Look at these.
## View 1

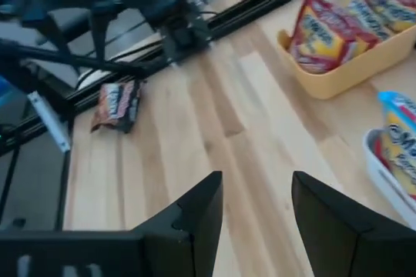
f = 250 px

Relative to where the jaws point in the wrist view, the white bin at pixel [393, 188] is 0.094 m down.
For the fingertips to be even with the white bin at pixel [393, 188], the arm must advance 0.146 m.
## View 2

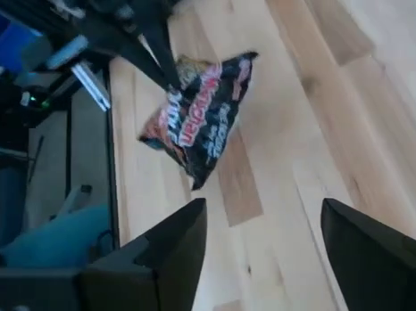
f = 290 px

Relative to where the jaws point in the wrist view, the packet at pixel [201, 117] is 0.002 m up.
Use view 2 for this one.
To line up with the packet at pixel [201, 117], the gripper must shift left.
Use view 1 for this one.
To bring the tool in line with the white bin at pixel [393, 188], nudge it right.
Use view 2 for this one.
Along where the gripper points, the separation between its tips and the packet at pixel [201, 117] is 0.164 m.
